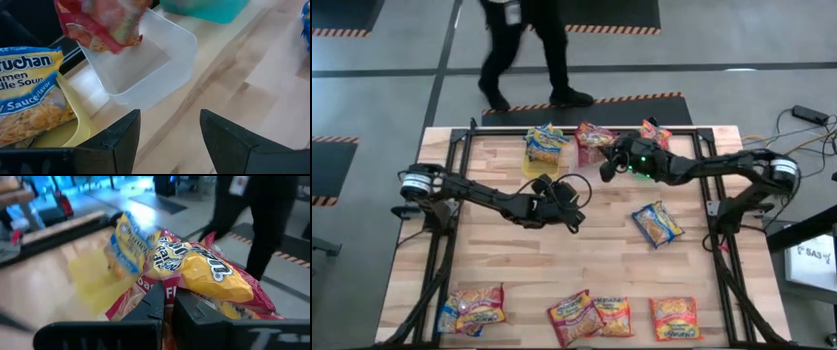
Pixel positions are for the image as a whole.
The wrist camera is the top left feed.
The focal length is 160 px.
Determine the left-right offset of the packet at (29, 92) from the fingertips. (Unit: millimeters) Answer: Left 172 millimeters
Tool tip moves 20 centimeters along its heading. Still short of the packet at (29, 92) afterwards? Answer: No
